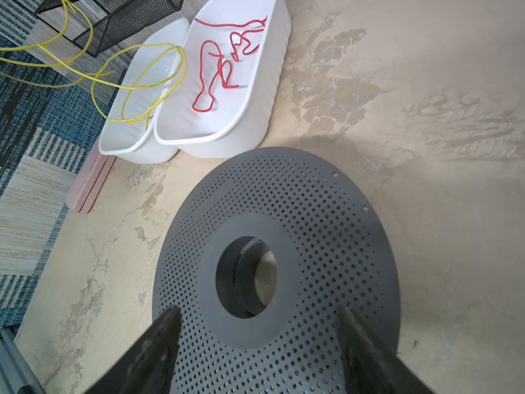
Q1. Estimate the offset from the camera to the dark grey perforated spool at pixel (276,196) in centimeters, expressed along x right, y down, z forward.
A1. [1.4, 0.1, 17.2]

